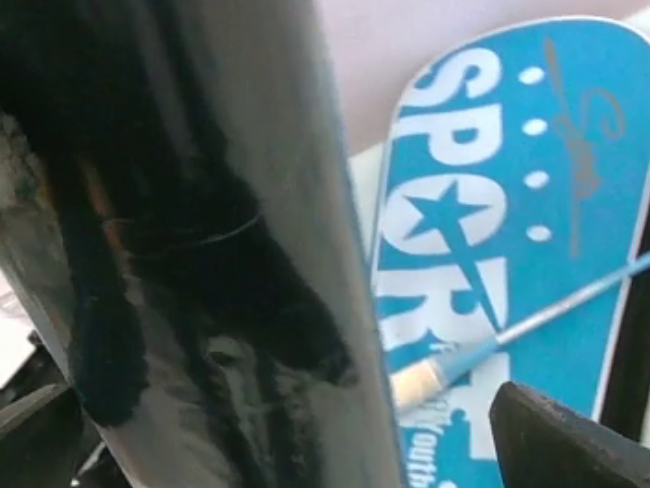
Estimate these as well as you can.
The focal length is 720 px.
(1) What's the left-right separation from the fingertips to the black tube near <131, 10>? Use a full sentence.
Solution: For the fingers to line up with the black tube near <131, 10>, the hand should shift 18 mm left.
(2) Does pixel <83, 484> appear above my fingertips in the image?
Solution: No.
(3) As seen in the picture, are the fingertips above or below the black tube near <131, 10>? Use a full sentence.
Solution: The fingertips appear below the black tube near <131, 10> in the picture.
